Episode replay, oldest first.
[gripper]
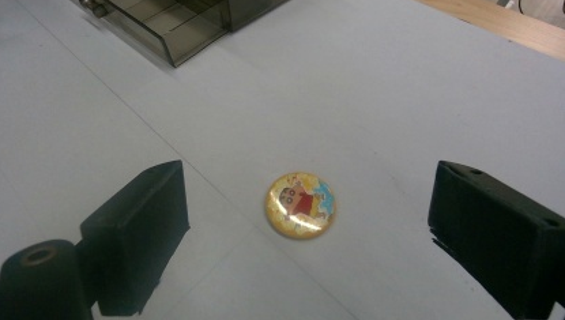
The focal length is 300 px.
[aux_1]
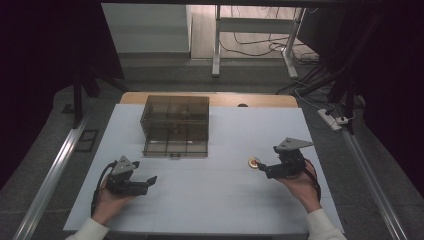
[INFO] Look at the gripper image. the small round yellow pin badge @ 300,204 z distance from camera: 0.183m
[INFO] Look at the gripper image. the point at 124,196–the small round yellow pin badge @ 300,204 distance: 0.122m
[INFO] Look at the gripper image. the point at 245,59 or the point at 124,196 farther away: the point at 245,59
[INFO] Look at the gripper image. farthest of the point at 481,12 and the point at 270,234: the point at 481,12
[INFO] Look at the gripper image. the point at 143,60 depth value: 0.263m
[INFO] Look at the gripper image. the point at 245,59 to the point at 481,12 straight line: 0.286m
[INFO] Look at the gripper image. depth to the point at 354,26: 0.292m
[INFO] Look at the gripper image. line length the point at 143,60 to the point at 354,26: 0.203m
